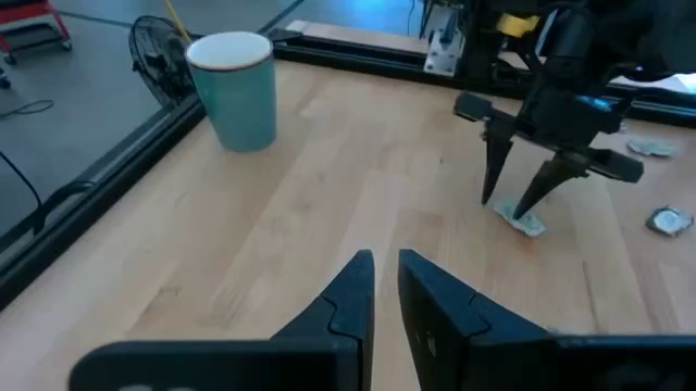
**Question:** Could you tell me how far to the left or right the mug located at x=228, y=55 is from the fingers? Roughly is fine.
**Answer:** Probably 14 cm to the left.

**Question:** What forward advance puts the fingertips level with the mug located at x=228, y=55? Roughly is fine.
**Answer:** Roughly 30 cm.

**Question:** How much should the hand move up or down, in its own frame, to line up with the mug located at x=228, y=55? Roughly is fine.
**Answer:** It's 7 cm up.

